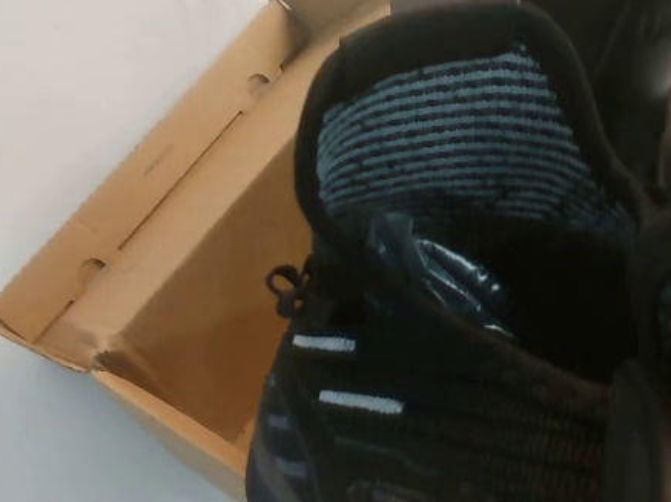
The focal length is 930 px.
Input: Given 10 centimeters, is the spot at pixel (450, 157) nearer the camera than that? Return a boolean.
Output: False
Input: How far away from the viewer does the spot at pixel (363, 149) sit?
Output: About 16.1 centimeters
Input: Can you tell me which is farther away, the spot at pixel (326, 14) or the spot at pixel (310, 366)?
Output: The spot at pixel (326, 14)
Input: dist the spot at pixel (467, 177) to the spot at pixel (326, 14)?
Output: About 62.2 centimeters
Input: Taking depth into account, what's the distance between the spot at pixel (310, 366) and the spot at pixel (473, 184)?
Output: About 4.4 centimeters
